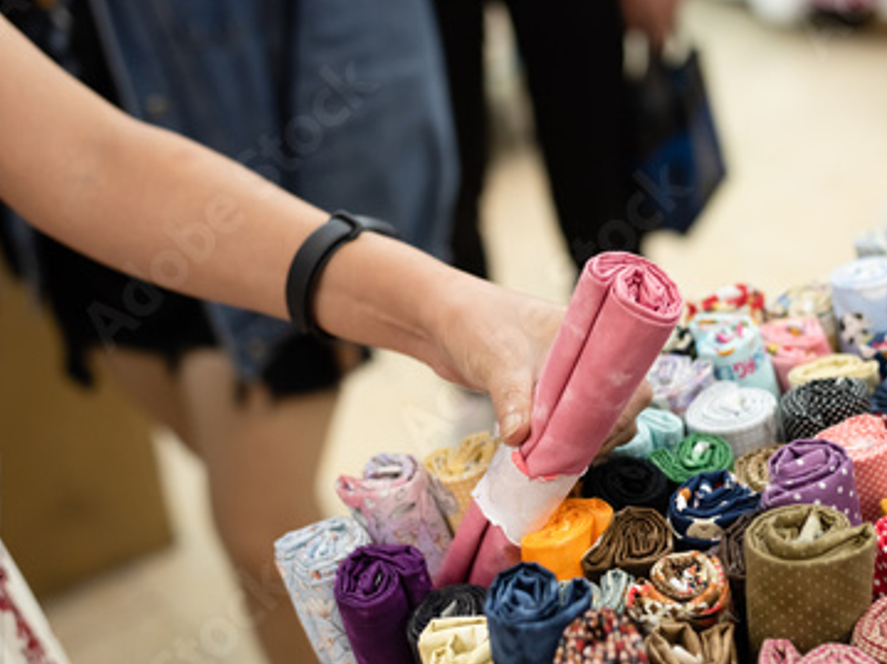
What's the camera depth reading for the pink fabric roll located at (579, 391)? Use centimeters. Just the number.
104.0
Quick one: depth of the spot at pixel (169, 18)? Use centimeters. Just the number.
156.4
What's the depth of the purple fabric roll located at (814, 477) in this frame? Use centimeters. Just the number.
105.4
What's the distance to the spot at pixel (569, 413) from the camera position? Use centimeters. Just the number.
104.6
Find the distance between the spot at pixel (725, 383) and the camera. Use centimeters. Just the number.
119.9
